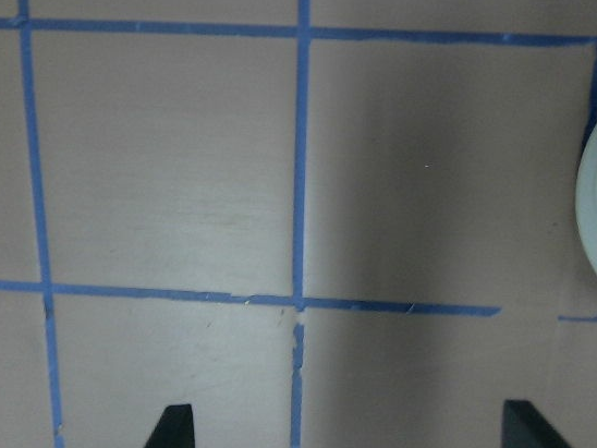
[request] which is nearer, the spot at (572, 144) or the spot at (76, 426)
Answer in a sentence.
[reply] The spot at (572, 144) sits closer.
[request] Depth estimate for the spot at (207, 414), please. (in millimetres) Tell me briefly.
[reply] Close to 525 millimetres.
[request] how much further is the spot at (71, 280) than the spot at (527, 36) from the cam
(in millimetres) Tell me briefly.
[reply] Around 71 millimetres, I think.
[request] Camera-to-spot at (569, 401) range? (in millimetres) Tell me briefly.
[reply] About 497 millimetres.
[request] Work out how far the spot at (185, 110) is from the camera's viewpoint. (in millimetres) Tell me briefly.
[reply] 467 millimetres, roughly.
